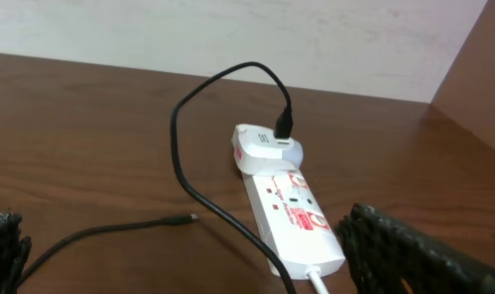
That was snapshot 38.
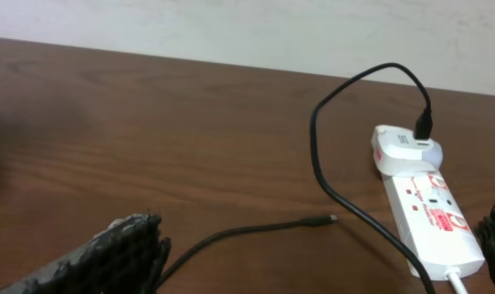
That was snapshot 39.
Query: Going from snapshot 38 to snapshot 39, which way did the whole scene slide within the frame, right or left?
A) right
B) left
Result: A
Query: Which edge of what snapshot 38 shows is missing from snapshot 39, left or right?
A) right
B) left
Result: A
